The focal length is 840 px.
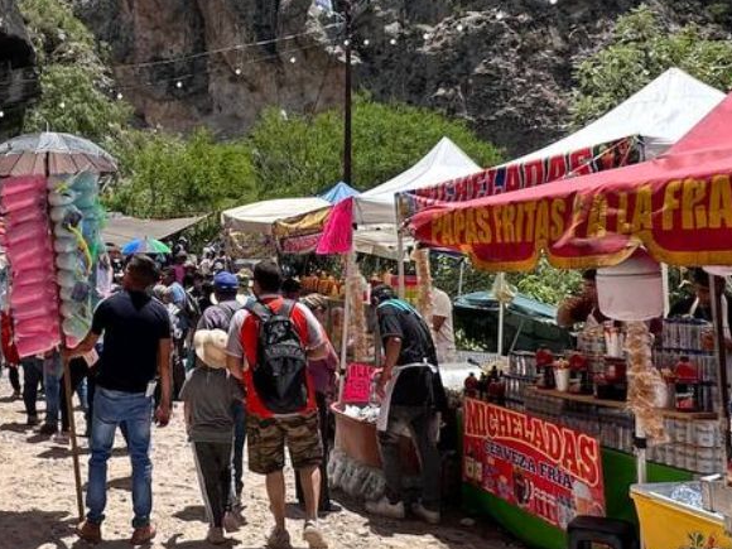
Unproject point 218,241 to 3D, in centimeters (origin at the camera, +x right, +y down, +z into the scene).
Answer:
(-634, -138, 3469)

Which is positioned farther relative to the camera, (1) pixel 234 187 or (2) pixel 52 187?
(1) pixel 234 187

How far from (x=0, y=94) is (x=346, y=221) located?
22.4 m

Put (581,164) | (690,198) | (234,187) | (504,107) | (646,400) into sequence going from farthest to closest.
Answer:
(504,107)
(234,187)
(581,164)
(646,400)
(690,198)

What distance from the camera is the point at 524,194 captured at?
5.16 metres

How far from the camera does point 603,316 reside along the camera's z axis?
6272 millimetres

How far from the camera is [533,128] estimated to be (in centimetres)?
6177

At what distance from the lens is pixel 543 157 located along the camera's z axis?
768 centimetres

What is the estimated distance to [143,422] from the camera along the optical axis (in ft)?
18.8

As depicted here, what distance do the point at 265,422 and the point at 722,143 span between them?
3.30 meters

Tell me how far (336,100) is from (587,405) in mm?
58030

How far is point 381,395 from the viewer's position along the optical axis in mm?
7362

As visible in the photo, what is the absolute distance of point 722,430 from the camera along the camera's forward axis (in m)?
5.34

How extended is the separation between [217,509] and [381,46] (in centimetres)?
6132

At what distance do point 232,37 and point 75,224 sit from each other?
61.0m

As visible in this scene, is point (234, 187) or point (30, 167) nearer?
point (30, 167)

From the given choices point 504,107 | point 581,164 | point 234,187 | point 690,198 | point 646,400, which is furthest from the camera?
point 504,107

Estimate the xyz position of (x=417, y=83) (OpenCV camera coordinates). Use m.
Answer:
(3.12, -14.15, 64.21)

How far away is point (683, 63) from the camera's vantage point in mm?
24189

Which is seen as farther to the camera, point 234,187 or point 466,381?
point 234,187

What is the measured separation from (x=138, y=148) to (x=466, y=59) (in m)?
29.6

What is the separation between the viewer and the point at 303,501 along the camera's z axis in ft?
20.2

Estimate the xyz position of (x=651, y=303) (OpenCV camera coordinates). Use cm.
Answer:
(169, 17, 581)
